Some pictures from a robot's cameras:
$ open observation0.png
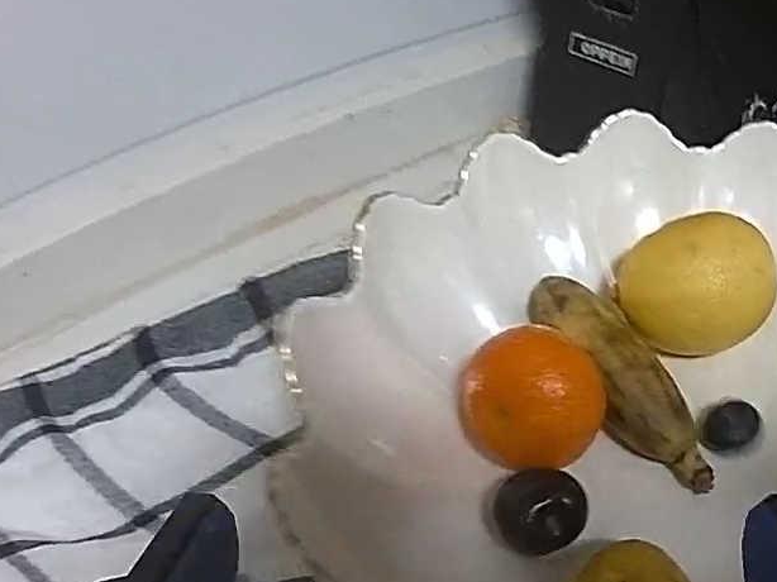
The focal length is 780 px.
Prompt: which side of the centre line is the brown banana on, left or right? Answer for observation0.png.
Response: Right.

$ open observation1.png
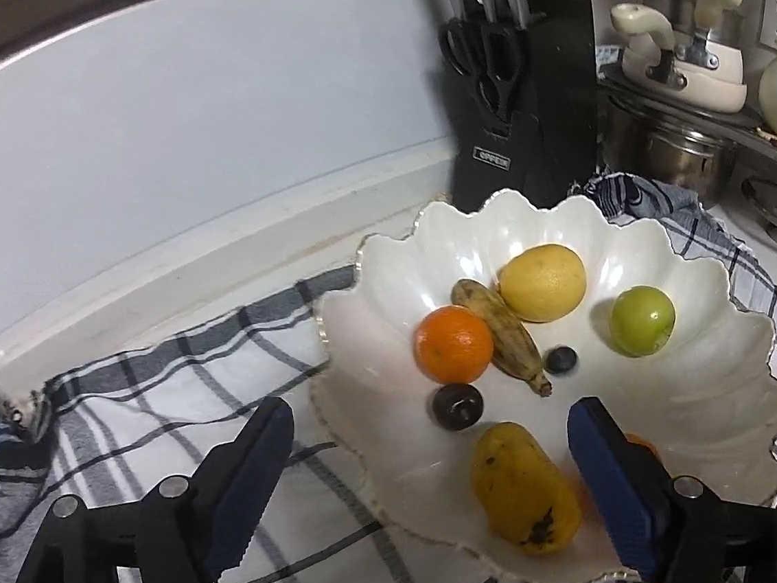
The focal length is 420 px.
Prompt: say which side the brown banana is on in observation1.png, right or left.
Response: Right.

